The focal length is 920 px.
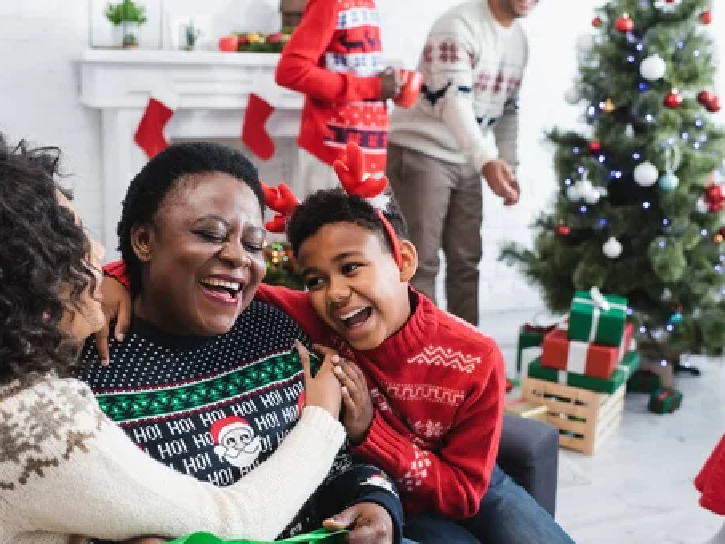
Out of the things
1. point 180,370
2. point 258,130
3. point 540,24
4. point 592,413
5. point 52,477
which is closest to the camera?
point 52,477

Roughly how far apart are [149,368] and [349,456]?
14.7 inches

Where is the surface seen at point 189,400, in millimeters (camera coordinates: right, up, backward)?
(-240, -179, -1273)

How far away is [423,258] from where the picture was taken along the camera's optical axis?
348 centimetres

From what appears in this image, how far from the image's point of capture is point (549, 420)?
3.19 metres

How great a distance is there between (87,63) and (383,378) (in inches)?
105

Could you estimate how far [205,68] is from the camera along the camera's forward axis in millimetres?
3859

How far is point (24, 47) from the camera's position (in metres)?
3.78

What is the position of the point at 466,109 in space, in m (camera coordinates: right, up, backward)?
(0.36, 0.56, -3.21)

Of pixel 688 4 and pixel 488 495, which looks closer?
pixel 488 495

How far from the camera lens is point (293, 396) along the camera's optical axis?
1.38 metres

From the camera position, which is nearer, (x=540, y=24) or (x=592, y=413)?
(x=592, y=413)

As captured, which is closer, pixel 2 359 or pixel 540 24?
pixel 2 359

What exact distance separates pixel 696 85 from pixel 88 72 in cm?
239

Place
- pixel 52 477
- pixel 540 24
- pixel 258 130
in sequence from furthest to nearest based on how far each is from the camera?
1. pixel 540 24
2. pixel 258 130
3. pixel 52 477

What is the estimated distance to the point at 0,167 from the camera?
1013 mm

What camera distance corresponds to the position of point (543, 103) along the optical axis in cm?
482

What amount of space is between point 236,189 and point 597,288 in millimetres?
2377

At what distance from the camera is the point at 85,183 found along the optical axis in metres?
3.99

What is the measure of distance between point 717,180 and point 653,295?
49 centimetres

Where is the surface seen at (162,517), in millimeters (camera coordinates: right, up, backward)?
(-219, -269, -1003)

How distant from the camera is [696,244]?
350cm

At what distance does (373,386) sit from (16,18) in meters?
2.86
